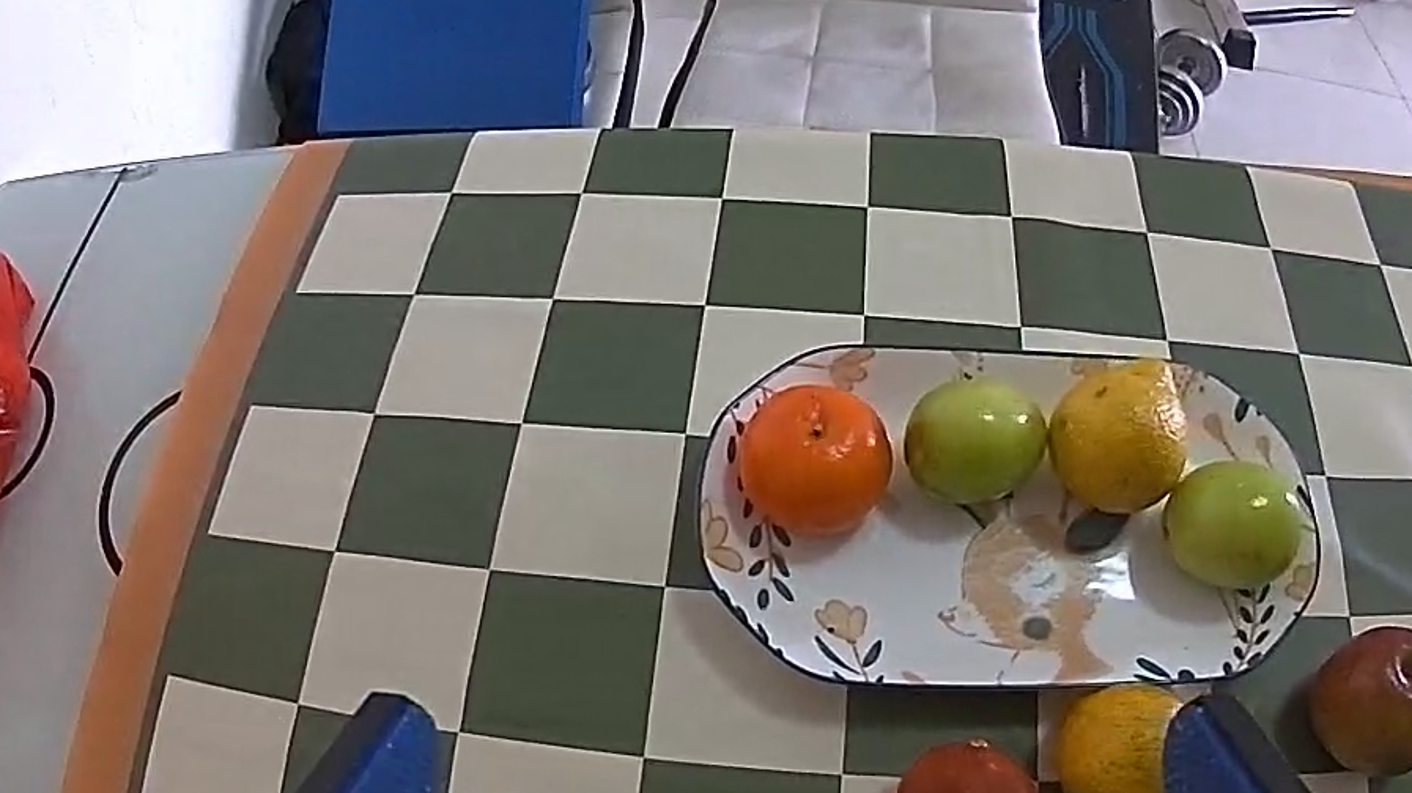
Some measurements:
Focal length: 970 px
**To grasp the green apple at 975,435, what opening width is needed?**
5.6cm

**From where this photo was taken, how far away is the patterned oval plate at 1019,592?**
39.7cm

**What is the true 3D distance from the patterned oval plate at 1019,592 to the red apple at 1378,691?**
16.0cm

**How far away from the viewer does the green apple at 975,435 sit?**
38.2cm

